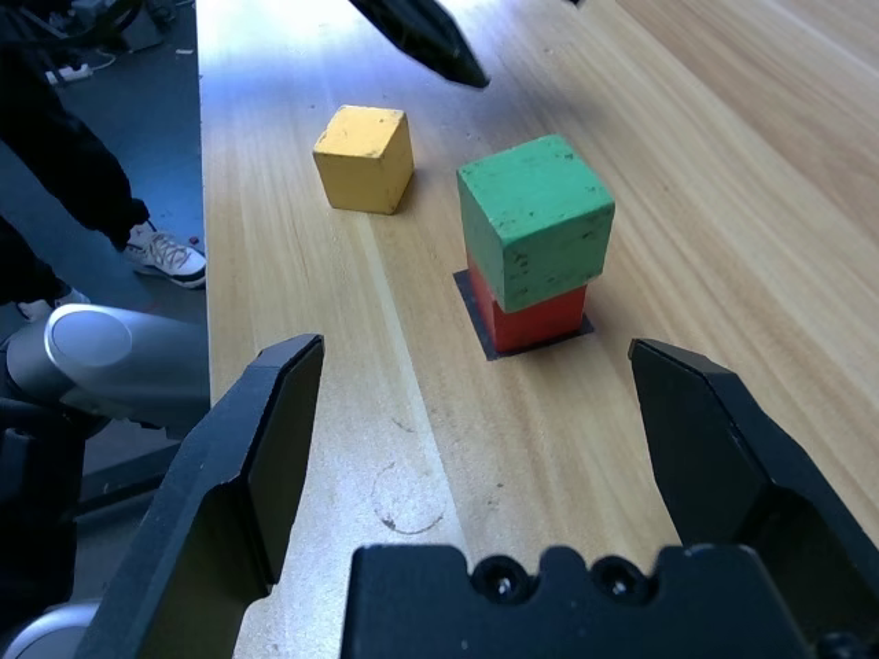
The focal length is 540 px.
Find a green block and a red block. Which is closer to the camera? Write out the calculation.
Green block: at (539, 220), depth ≈ 17.3 cm
Red block: at (530, 319), depth ≈ 22.5 cm
Compare the depths: 17.3 < 22.5
Closer: green block
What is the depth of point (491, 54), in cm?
38.4
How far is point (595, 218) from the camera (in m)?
0.176
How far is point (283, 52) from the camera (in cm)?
42.6
